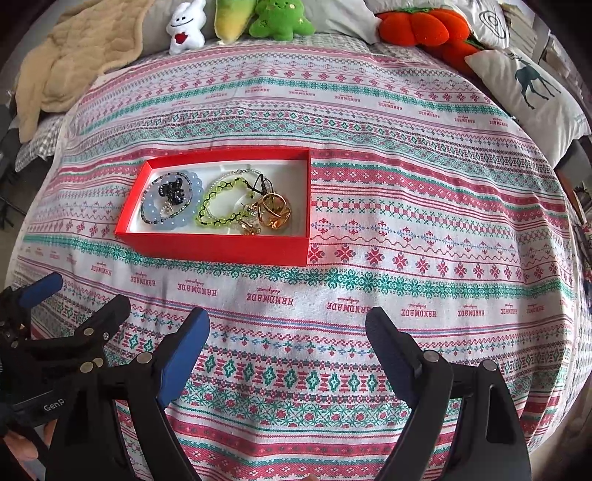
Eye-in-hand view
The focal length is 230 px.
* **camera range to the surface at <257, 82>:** 0.298 metres
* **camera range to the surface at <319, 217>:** 0.230 metres
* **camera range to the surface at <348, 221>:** 0.226 metres
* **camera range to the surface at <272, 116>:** 0.272 metres
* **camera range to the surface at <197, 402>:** 0.156 metres
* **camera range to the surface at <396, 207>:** 0.222 metres
